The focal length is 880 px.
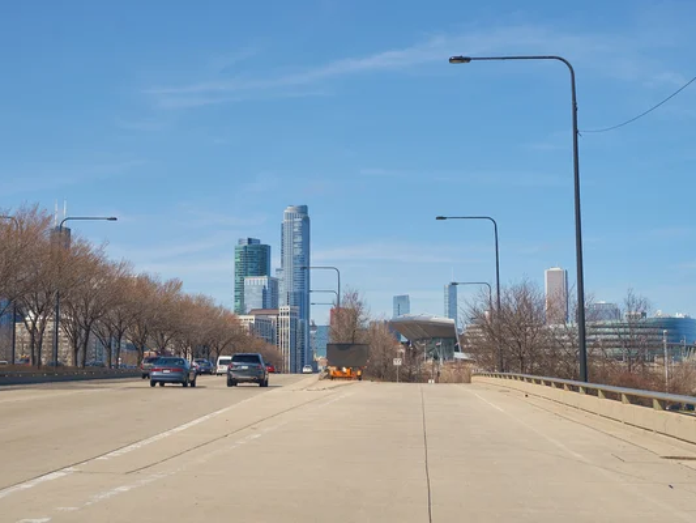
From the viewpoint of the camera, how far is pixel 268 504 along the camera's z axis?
9955mm

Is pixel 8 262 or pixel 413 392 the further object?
pixel 8 262

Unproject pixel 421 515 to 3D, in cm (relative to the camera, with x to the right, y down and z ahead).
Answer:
(78, 271, 937)

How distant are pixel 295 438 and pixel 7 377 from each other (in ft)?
133

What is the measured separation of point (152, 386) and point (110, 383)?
24.4 feet

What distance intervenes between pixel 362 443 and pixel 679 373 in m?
53.2

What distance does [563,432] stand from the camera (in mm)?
20223

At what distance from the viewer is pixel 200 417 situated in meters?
23.1

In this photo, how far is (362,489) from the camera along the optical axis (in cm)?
1119

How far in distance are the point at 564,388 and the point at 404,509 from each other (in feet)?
73.4

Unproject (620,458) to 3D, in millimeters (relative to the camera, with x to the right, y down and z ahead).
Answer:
(4630, 3334, 14919)

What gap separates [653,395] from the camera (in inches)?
711

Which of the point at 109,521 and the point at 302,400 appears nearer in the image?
the point at 109,521

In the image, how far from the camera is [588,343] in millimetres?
64148

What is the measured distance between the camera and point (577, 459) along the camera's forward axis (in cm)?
1473

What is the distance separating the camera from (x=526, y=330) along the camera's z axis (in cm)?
6435

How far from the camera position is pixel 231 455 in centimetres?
1465

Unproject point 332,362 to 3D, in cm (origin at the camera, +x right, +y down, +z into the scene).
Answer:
(-134, 864, 7513)

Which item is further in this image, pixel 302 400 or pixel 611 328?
pixel 611 328

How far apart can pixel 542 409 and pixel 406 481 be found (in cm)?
1803

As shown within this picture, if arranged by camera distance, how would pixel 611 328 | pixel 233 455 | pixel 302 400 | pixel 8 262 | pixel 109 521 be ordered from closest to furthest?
pixel 109 521, pixel 233 455, pixel 302 400, pixel 8 262, pixel 611 328

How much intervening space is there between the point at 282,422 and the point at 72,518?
12.9 m

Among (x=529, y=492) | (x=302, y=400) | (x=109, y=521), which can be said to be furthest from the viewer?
(x=302, y=400)
